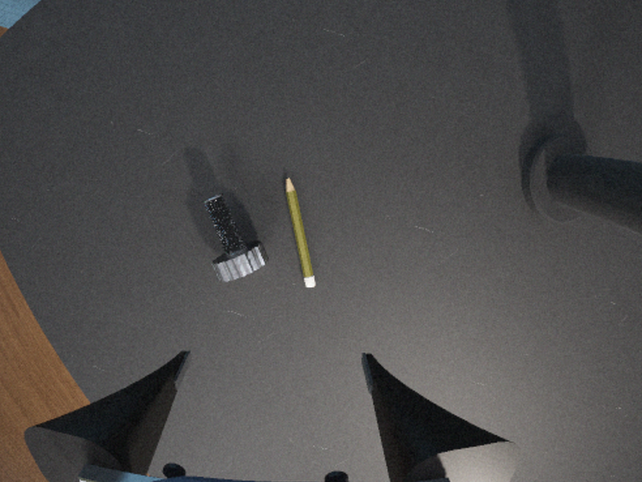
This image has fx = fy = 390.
What's the distance from my viewpoint to the pencil @ <299, 234>?
Answer:
Measured from the camera, the pencil @ <299, 234> is 35 cm away.
What's the distance from my viewpoint to the point at <298, 238>?
Answer:
Measured from the camera, the point at <298, 238> is 35 cm away.
What's the distance from my viewpoint to the bolt @ <236, 252>?
Answer:
Measured from the camera, the bolt @ <236, 252> is 32 cm away.
What's the distance from my viewpoint to the point at <252, 247>?
Answer:
Measured from the camera, the point at <252, 247> is 32 cm away.
What's the distance from my viewpoint to the point at <563, 173>?
Answer:
Measured from the camera, the point at <563, 173> is 30 cm away.
What's the distance from my viewpoint to the point at <436, 105>?
Answer:
Measured from the camera, the point at <436, 105> is 33 cm away.
